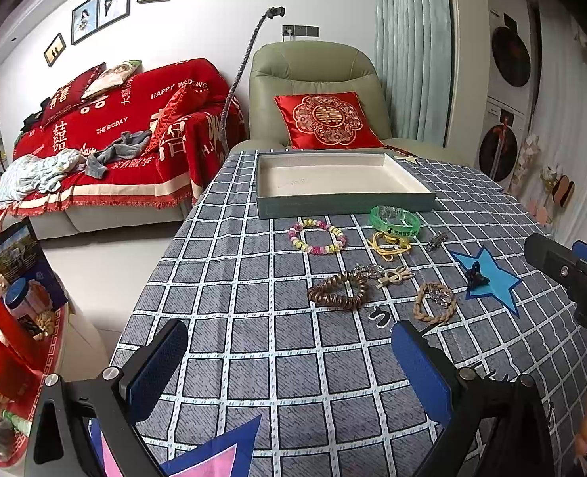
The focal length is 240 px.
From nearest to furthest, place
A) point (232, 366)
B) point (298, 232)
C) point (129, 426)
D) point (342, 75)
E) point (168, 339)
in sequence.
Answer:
point (129, 426)
point (168, 339)
point (232, 366)
point (298, 232)
point (342, 75)

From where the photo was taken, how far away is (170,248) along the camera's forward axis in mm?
297

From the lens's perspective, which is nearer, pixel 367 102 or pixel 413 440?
pixel 413 440

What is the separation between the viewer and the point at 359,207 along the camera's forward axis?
353 millimetres

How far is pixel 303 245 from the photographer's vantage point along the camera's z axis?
294mm

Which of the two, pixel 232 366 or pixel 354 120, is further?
pixel 354 120

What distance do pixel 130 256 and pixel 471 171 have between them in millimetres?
1551

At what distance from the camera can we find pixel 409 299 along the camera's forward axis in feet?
0.751

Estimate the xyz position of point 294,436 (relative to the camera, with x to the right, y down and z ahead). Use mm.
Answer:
(2, 137, 130)

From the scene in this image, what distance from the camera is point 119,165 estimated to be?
3.095ft

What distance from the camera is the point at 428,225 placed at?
1.110 feet

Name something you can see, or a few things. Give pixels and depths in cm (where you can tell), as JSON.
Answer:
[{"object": "beige hair clip", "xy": [394, 277], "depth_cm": 25.1}, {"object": "brown coil hair tie", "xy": [325, 296]}, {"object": "cluttered red side table", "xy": [16, 359]}, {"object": "braided bracelet", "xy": [421, 313]}, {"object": "empty grey tray", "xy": [341, 208], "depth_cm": 35.1}, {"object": "green bangle", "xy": [398, 231]}]

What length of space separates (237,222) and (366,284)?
7.88 inches

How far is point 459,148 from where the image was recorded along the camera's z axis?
1062mm

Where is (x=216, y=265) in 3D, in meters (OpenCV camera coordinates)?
(-0.090, 0.032, 0.277)

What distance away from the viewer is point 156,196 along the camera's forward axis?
94.5cm

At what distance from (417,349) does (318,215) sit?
28.7cm

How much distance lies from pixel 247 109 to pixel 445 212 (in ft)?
4.992
